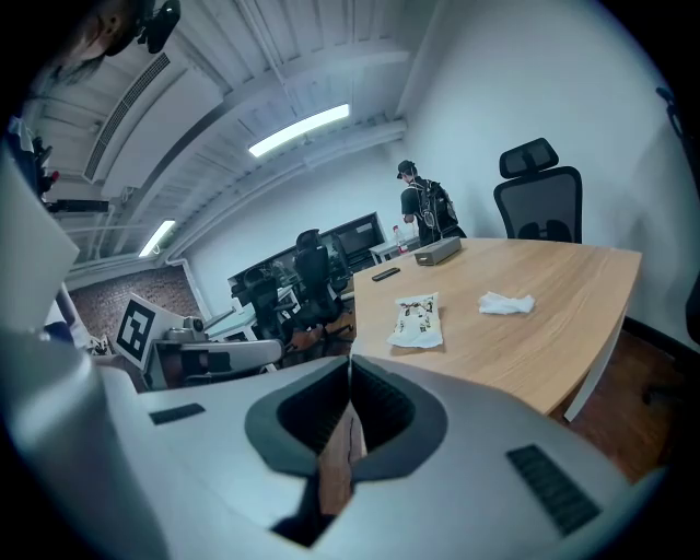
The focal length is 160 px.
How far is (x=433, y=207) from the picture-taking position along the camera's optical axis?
1372 millimetres

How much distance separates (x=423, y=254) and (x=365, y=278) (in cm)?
38.5

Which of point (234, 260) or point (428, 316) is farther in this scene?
point (234, 260)

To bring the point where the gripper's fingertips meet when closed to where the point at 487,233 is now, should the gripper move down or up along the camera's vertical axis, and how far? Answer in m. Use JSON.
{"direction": "up", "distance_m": 0.566}

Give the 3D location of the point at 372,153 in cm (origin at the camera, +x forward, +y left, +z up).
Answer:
(274.3, -42.8, 240.1)

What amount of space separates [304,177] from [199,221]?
88.31 inches

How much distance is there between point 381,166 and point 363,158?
37.8cm

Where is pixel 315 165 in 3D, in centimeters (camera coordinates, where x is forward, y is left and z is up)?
(237.4, 56.7, 183.6)

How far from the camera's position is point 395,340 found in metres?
0.333

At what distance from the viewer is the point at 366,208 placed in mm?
2996

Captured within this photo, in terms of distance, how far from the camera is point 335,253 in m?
3.458

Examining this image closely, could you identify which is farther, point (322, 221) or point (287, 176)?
point (322, 221)

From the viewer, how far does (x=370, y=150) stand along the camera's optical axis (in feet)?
8.954

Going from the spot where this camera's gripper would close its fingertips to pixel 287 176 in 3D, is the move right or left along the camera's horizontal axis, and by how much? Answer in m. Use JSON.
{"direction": "left", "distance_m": 1.032}

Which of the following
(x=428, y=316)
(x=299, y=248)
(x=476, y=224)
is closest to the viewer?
(x=428, y=316)

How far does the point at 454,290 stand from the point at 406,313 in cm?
19.6

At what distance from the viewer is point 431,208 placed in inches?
54.50

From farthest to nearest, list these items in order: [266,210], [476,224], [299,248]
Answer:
[266,210], [476,224], [299,248]

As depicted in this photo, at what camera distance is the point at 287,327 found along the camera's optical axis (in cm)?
161.5

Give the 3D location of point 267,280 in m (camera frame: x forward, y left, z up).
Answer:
(1.566, 0.835, -0.027)

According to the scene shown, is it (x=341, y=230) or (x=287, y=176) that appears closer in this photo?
(x=287, y=176)

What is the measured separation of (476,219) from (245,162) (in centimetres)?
357.5

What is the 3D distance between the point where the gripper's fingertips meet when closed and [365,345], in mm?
299

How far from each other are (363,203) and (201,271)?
403.4cm

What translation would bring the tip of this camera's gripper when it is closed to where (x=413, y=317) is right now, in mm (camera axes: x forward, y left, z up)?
(234, -145, -34)

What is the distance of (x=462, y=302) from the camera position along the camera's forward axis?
1.211 ft

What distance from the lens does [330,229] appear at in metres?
3.084
